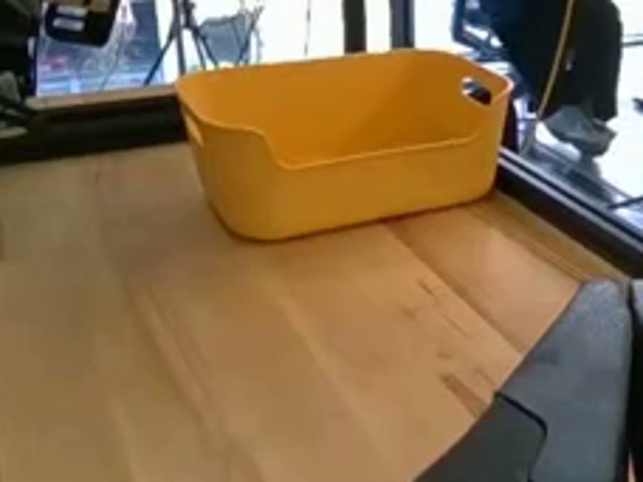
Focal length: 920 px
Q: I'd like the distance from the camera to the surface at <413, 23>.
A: 342.8cm
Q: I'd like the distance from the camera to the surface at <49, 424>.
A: 43.1cm
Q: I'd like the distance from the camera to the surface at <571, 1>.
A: 253.4cm
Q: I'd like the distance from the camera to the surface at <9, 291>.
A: 54.8cm
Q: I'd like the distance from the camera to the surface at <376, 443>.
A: 39.3cm
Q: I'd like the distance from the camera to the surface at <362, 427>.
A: 40.6cm
